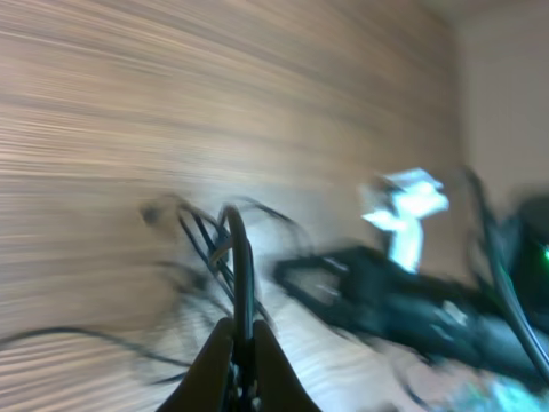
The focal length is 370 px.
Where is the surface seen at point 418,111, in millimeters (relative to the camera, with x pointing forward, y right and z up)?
(718, 268, 178)

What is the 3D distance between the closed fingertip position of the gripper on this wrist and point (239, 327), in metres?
0.010

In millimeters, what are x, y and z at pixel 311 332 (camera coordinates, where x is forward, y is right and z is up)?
(471, 46, -159)

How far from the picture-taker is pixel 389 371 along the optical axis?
58.7 centimetres

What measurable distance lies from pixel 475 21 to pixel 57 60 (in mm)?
890

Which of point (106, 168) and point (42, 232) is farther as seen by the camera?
point (106, 168)

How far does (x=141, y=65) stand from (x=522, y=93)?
2.677 ft

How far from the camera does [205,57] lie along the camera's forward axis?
38.7 cm

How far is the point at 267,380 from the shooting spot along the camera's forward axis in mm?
63

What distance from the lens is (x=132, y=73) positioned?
0.329 m

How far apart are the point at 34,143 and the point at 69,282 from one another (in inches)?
4.35

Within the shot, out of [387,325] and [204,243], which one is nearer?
[387,325]

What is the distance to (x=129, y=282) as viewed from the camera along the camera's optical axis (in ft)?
1.028

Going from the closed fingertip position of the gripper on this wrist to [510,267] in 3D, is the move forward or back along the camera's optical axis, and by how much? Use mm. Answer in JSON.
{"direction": "forward", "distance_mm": 120}

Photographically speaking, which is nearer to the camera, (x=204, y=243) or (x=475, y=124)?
(x=204, y=243)

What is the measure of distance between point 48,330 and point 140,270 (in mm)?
83

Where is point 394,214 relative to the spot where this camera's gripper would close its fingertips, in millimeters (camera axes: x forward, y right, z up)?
(198, 100, 27)

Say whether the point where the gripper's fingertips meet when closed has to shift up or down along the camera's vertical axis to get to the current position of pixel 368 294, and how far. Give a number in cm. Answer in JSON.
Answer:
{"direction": "down", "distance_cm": 2.7}

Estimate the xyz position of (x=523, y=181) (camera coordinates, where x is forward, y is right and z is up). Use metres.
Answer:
(0.817, 0.523, 0.052)

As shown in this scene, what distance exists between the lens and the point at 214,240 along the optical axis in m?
0.378

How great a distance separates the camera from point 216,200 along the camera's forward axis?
15.11 inches

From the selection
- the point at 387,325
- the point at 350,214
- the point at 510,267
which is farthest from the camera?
the point at 350,214

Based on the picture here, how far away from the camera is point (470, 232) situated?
2.787ft

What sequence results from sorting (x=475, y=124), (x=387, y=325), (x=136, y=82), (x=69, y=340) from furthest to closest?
(x=475, y=124) > (x=136, y=82) > (x=69, y=340) > (x=387, y=325)

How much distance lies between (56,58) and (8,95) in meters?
0.049

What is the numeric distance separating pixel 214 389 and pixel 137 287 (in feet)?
0.933

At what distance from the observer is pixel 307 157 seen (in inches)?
19.21
